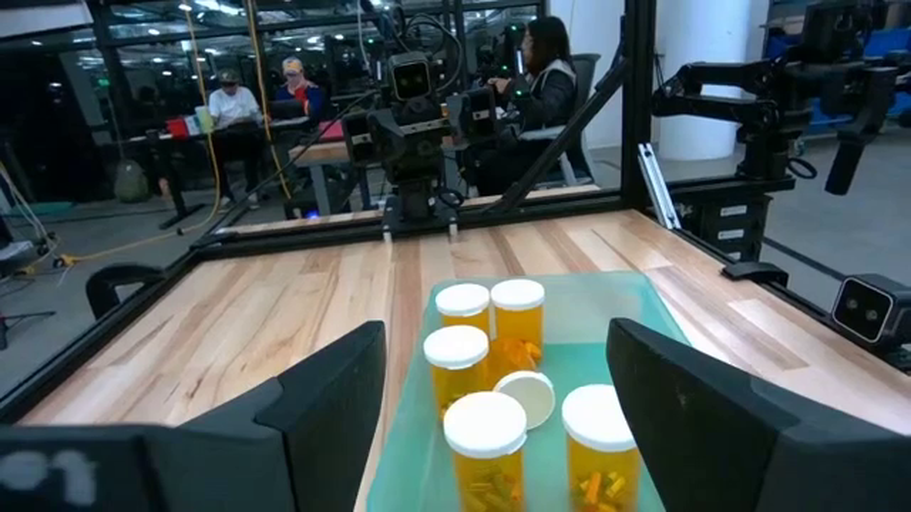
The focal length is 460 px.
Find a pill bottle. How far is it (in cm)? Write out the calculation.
Pixel: (486, 418)
Endpoints: (453, 451), (521, 451)
Size in pixels = 521 - 453 = 68 px
Real size ≈ 3.6 cm
Depth = focal length · real size / size in pixels = 460 · 3.6 / 68 = 24.4 cm
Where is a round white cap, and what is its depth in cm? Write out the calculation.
Pixel: (457, 346)
Endpoints: (423, 347), (487, 347)
Size in pixels = 487 - 423 = 64 px
Real size ≈ 4.5 cm
Depth = focal length · real size / size in pixels = 460 · 4.5 / 64 = 32.3 cm
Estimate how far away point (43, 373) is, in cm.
44.3
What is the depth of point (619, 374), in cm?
9.9
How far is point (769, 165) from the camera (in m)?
0.799
